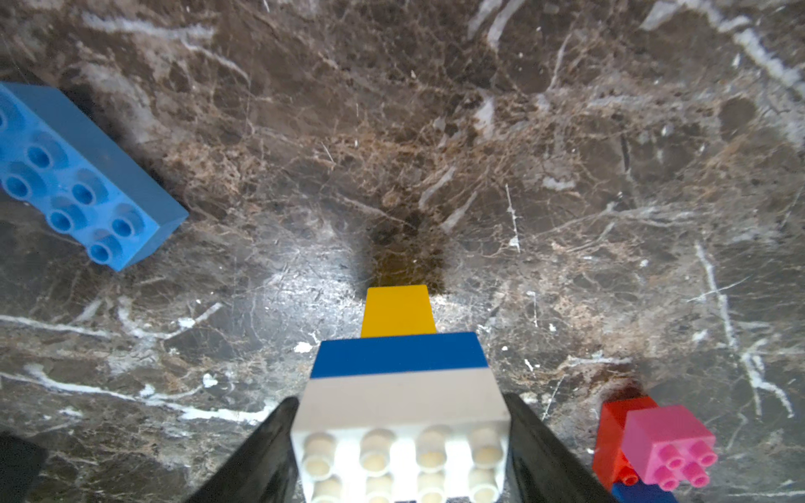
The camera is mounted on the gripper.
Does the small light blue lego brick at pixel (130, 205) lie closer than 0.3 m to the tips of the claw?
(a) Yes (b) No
(a) Yes
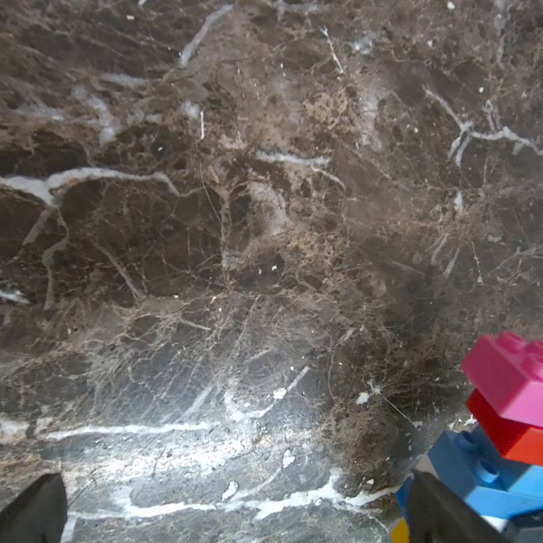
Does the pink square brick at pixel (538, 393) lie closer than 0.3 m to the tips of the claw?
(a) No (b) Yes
(b) Yes
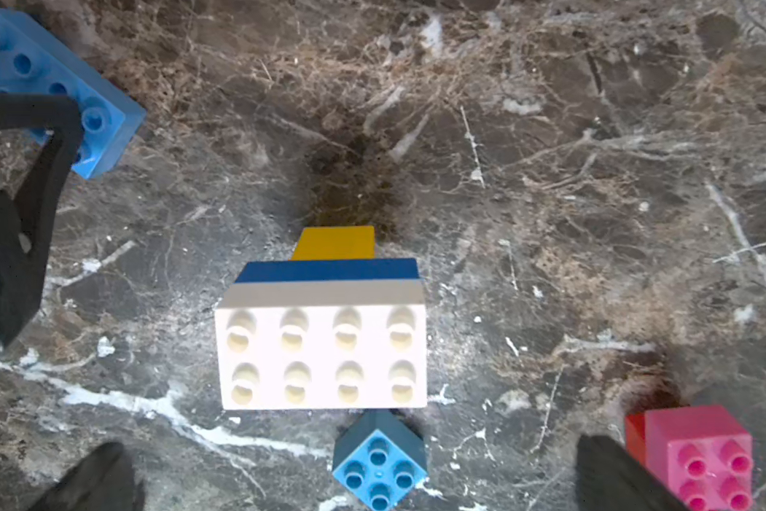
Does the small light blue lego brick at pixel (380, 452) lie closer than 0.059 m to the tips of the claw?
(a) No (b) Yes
(a) No
